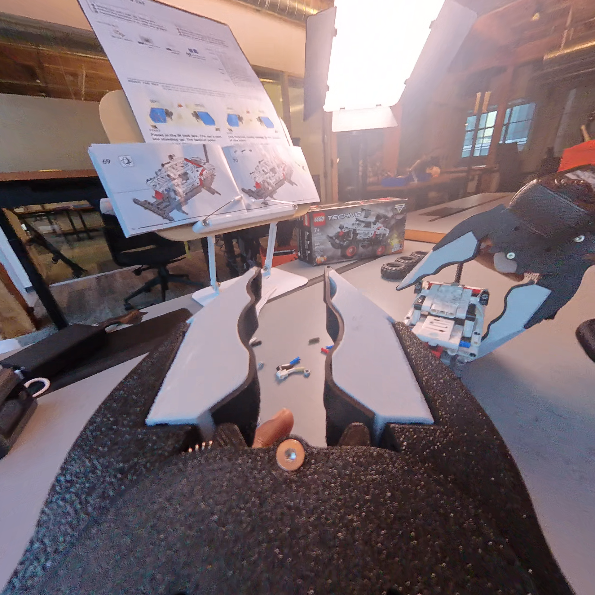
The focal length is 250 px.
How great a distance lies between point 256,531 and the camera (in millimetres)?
42

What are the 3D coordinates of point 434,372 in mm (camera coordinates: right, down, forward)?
(41, 23, 76)

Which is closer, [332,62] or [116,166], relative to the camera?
[116,166]

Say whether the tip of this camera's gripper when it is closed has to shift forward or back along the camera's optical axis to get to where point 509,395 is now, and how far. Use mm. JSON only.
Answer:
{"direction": "forward", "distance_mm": 100}

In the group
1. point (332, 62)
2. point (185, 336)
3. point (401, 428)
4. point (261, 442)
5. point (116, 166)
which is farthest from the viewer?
point (332, 62)

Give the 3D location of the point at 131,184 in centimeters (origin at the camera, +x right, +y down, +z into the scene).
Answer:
(-23.6, -16.0, 35.4)

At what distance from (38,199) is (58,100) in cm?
243.8

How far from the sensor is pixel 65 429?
26.1 centimetres

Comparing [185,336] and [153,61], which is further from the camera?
[153,61]

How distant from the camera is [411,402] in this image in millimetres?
67

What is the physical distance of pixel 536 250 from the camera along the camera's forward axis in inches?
8.76

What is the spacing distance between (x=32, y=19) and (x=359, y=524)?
14.122ft

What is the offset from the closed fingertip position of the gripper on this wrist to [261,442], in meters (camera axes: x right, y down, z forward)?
(-0.032, 0.145, 0.072)

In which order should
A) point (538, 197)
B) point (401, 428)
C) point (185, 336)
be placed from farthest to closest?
1. point (538, 197)
2. point (185, 336)
3. point (401, 428)

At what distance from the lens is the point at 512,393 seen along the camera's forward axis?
255 mm

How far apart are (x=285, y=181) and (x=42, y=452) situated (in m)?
0.526

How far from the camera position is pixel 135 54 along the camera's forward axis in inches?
15.79

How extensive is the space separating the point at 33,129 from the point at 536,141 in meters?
6.940

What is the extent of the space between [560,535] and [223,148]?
0.591m

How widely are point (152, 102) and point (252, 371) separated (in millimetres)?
507

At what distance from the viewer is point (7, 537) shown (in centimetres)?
18.1

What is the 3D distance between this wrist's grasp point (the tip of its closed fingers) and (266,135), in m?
0.482

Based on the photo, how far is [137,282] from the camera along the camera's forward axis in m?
2.782

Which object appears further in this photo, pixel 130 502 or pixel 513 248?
pixel 513 248

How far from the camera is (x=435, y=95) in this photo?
4113 millimetres

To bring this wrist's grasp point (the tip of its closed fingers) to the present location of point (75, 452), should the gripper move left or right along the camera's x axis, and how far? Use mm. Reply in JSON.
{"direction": "left", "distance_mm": 52}

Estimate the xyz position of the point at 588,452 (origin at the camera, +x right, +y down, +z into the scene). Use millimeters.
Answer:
(231, 124, 199)
